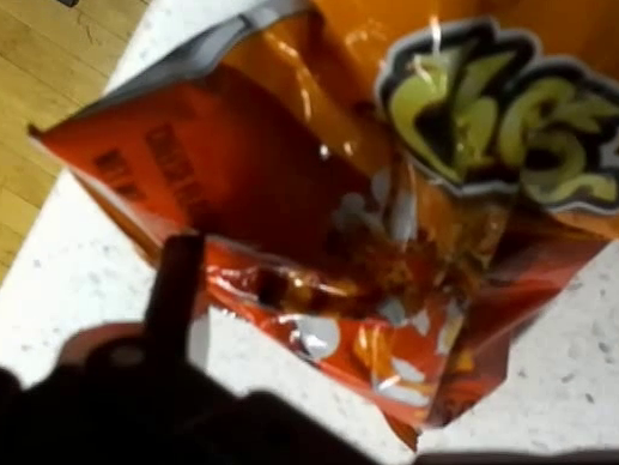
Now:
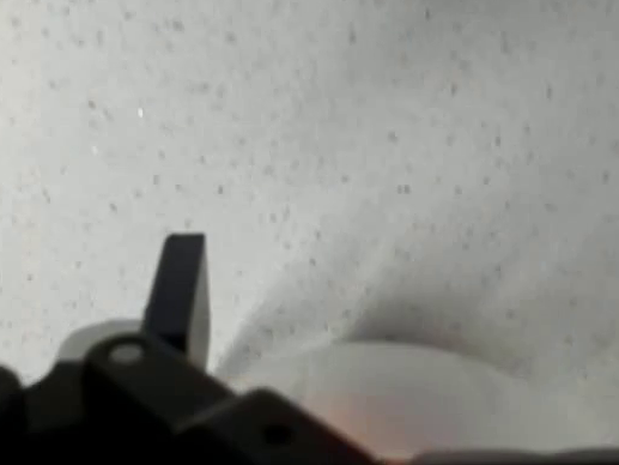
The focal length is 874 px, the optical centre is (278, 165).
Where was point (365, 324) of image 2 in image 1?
out of view
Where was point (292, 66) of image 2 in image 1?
out of view
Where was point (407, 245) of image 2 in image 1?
out of view
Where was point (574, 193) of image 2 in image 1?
out of view
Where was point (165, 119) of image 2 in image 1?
out of view
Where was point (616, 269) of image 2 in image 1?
out of view
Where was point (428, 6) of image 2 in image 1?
out of view
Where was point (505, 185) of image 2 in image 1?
out of view
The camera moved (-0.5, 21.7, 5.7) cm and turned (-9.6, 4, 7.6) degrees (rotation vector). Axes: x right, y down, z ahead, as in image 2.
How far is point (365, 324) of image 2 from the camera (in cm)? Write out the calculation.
Same point in image 1: out of view, so can't triangulate
Depth ≈ 32.9 cm
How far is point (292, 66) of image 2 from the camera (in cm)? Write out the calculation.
Same point in image 1: out of view, so can't triangulate
Depth ≈ 27.4 cm
